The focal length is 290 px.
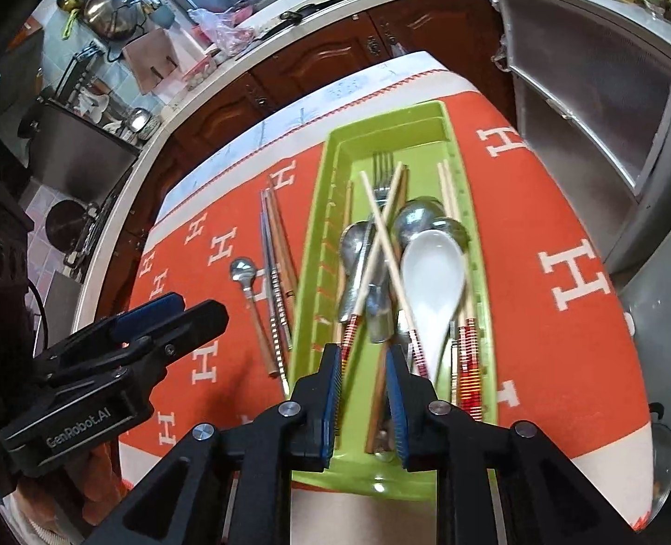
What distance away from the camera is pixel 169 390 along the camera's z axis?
29.5 cm

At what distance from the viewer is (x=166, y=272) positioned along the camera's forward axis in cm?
41.7

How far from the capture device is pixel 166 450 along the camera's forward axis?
0.258 m

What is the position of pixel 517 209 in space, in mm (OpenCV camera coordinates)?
(139, -51, 184)

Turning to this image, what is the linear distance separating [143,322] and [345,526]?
200mm

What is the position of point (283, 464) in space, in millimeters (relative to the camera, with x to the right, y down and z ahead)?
(-14, 47, 58)

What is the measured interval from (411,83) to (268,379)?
0.401m

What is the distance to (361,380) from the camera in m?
0.189

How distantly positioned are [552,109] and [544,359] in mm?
756

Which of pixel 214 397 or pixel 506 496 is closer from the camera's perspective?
pixel 506 496

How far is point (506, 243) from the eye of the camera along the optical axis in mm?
179

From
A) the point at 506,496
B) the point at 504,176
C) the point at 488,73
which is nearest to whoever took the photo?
the point at 506,496

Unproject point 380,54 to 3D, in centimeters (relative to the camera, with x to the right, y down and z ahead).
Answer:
(10.8, -62.6, 63.0)

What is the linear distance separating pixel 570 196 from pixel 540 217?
70.9 centimetres

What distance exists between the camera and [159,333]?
0.111 meters

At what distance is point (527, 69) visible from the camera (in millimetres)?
492

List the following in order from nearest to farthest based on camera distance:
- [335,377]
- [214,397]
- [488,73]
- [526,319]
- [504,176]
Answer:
1. [335,377]
2. [526,319]
3. [504,176]
4. [214,397]
5. [488,73]

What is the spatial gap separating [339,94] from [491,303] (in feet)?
1.356

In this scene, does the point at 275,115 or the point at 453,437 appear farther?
the point at 275,115

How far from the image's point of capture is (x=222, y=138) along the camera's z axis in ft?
2.727

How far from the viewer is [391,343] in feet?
0.594

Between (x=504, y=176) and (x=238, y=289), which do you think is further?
(x=238, y=289)

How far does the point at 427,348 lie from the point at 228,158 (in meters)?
0.505
